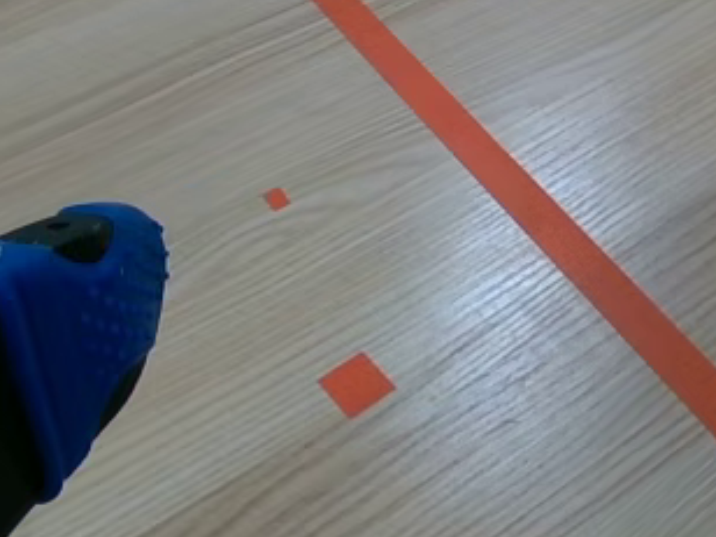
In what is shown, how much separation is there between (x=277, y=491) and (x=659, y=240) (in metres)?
0.18

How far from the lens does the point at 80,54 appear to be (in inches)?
17.22

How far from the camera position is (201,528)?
1.025 ft

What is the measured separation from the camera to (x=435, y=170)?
0.39 meters

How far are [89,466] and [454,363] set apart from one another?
131 mm

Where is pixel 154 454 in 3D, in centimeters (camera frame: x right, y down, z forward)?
(-6.9, 6.3, 32.8)

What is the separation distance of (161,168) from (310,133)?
65 millimetres

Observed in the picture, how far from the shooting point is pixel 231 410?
1.098ft

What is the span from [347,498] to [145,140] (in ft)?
0.60

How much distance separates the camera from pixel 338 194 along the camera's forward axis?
38.4cm

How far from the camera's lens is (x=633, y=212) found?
1.216 ft

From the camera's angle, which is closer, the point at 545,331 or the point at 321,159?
the point at 545,331

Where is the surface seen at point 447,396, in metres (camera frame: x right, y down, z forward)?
(0.033, 0.046, 0.332)

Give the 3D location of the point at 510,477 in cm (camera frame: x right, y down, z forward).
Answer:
(5.3, 7.1, 31.4)

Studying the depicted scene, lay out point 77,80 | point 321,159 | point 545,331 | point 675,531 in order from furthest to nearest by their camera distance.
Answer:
point 77,80 > point 321,159 > point 545,331 > point 675,531

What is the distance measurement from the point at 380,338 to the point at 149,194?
119 mm

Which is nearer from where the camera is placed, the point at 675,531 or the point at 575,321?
the point at 675,531

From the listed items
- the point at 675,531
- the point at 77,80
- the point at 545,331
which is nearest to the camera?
the point at 675,531

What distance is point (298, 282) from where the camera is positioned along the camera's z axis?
1.189 feet

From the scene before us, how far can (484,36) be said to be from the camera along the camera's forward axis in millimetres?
433

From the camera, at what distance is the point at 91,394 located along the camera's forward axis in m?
0.11

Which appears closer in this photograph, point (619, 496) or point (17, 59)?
point (619, 496)

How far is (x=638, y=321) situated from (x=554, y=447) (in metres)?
0.06
